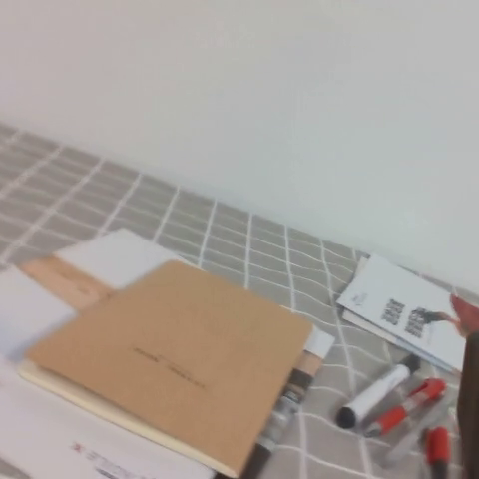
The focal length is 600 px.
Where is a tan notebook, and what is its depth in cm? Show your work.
Pixel: (184, 359)
Opposite edges: (84, 311), (275, 402)
Apparent size = √((275 - 84)² + (402 - 311)²) = 212 px
True size ≈ 14.3 cm
Distance from the camera = focal length · true size / apparent size = 600 · 14.3 / 212 = 40.5 cm
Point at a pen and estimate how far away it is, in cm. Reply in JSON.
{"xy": [352, 413], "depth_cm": 43.8}
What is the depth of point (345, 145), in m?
0.75
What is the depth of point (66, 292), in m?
0.44
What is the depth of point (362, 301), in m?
0.64
